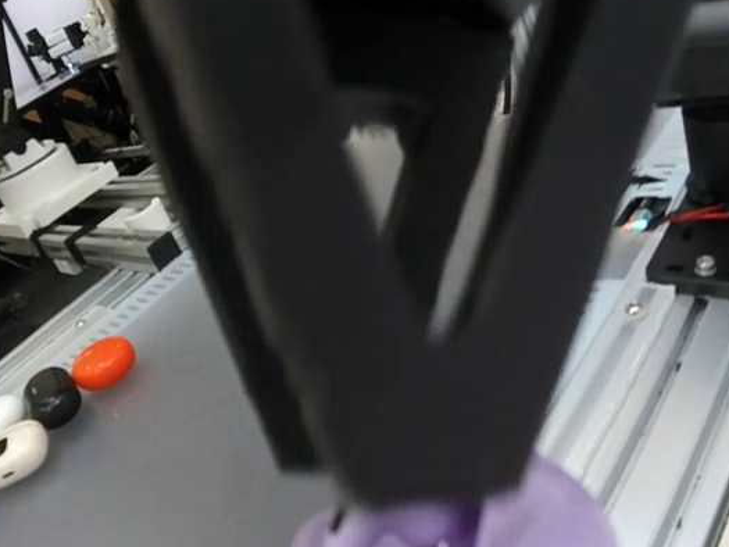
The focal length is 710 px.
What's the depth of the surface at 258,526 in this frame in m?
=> 0.330
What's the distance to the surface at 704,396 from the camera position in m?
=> 0.302
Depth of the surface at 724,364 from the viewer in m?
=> 0.313
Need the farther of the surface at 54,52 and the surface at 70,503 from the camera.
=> surface at 54,52
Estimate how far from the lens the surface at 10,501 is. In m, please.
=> 0.414
